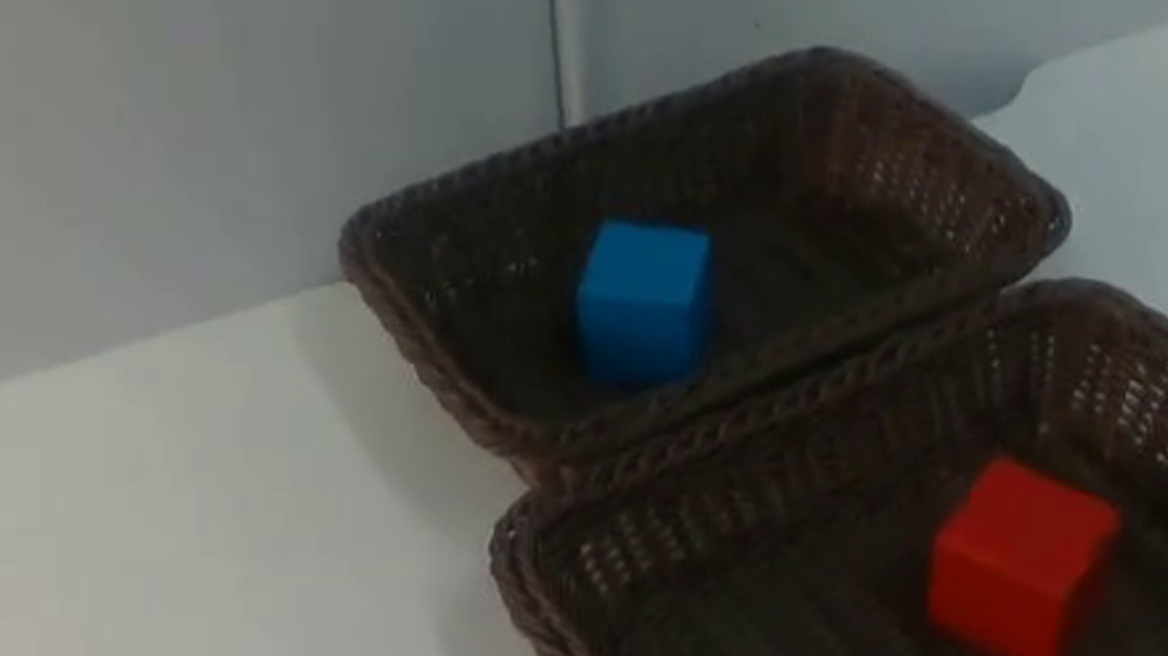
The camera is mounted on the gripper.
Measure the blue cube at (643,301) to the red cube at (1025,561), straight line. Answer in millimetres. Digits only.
196

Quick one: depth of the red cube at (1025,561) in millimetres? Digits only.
575

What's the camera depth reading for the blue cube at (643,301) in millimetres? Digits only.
685

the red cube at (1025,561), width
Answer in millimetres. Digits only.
53

